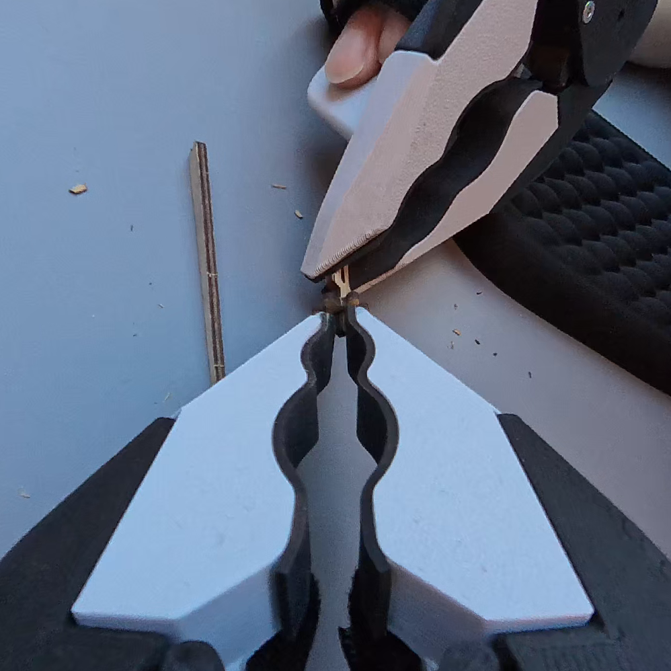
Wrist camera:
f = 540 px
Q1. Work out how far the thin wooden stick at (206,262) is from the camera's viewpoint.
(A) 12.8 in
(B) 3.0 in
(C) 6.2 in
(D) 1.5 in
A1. C

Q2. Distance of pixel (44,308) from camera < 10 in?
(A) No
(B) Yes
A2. B

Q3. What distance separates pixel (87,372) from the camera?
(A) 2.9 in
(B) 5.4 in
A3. B

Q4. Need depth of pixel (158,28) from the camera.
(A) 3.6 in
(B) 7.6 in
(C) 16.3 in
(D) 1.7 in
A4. B

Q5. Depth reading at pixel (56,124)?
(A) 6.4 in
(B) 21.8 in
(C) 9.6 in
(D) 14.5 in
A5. A

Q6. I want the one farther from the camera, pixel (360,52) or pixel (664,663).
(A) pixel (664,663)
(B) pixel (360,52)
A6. B

